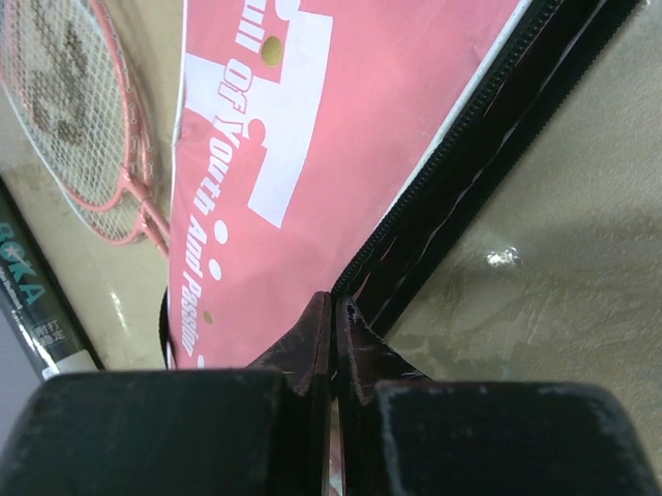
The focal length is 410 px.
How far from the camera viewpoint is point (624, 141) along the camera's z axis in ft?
0.435

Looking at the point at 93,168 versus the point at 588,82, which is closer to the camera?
the point at 588,82

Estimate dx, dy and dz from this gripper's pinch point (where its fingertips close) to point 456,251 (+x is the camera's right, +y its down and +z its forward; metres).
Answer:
(0.054, -0.019, 0.033)

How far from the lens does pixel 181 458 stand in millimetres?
30

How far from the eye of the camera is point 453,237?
17.3cm

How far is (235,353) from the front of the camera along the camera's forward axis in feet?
0.779

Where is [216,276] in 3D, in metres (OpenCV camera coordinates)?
(-0.068, 0.012, 0.227)

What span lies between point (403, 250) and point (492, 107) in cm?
6.2

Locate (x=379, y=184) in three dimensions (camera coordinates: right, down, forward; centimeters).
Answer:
(1.6, -2.7, 16.0)

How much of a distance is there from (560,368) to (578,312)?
28mm

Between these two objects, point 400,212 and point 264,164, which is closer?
point 400,212

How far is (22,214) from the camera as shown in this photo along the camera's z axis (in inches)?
21.57

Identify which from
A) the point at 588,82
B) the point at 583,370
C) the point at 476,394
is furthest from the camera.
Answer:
the point at 583,370

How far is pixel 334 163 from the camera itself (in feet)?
0.557

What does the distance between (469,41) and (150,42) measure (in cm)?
22.3

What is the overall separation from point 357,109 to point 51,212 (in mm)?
476

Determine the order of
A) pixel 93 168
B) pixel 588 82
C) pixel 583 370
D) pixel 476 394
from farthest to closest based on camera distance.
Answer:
pixel 93 168 > pixel 583 370 > pixel 588 82 > pixel 476 394

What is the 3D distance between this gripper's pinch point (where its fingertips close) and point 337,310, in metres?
0.025

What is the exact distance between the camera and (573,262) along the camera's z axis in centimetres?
15.4

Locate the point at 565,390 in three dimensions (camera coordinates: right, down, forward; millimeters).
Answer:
(18, 11, 33)

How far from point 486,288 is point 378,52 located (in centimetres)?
10.8

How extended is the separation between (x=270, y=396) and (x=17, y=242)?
2.122ft

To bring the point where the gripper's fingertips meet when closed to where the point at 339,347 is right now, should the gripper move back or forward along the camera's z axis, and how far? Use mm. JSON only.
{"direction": "back", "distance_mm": 55}

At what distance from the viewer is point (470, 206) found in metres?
0.164

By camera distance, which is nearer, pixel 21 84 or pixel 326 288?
pixel 326 288

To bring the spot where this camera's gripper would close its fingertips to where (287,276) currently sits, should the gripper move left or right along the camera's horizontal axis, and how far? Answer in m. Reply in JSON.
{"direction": "left", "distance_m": 0.024}

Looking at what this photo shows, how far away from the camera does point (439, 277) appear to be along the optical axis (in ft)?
0.629
